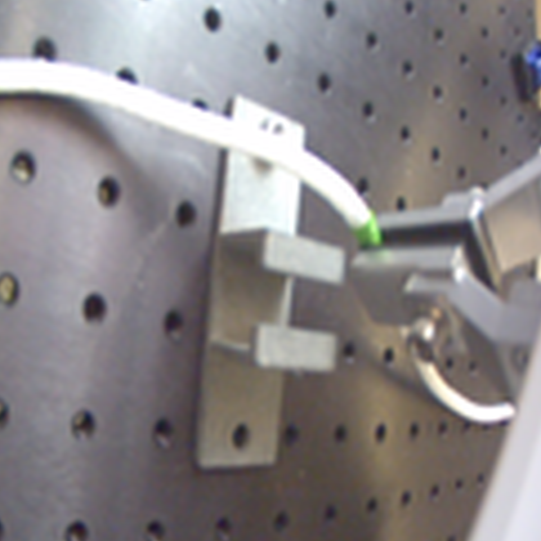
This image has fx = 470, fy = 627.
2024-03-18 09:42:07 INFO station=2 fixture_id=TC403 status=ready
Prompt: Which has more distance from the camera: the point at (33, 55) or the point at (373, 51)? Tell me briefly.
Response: The point at (373, 51), by depth.

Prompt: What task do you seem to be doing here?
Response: Routing a cable

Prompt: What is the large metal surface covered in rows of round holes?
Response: It is a metal pegboard-like panel, such as an optical breadboard.

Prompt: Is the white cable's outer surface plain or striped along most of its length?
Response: Plain

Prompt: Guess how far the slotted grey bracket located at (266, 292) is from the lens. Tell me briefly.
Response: Estimated at 15 cm.

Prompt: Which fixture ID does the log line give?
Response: The log line gives the fixture ID as TC403.

